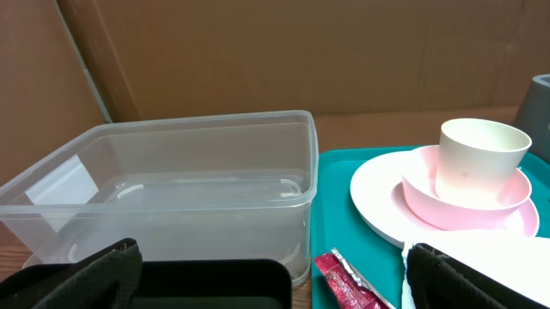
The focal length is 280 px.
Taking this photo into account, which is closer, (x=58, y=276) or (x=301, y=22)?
(x=58, y=276)

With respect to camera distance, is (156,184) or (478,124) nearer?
(478,124)

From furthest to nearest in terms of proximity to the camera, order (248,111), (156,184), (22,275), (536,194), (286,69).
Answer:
(248,111), (286,69), (156,184), (536,194), (22,275)

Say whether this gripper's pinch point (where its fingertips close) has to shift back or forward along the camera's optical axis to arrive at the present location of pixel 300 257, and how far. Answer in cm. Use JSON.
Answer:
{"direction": "forward", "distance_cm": 17.5}

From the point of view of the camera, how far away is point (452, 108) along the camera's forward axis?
56.6 centimetres

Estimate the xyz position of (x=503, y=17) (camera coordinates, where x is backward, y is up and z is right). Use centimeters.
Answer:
(-47.4, 23.7, 39.0)

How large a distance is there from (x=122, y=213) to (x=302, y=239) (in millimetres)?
162

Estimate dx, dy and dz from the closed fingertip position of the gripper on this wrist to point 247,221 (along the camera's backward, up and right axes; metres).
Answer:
(-0.149, -0.024, -0.024)

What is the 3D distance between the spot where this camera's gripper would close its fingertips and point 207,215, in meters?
0.161

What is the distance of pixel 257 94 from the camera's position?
2.058ft

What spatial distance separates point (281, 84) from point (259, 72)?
53mm

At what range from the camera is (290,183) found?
1.337 ft

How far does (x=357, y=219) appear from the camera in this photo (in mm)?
328

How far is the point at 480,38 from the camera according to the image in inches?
19.47

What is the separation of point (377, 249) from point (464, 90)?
433 millimetres

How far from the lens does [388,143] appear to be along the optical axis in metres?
0.480

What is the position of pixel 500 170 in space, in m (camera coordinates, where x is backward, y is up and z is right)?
(-0.264, -0.014, 0.215)

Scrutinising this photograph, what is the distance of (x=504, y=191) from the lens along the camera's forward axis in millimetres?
281

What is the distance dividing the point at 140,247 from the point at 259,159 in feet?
0.655

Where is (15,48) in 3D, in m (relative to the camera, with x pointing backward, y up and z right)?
(-0.533, 0.207, -0.501)

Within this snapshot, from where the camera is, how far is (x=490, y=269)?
24.1 centimetres

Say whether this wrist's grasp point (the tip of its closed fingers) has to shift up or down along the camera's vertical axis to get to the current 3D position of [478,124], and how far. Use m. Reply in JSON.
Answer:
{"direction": "up", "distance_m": 0.067}

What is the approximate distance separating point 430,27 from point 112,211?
0.568m

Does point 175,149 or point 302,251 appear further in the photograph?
point 175,149

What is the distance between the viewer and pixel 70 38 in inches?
25.17

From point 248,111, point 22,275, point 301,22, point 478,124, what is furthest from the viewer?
point 248,111

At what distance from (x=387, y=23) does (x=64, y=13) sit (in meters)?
0.693
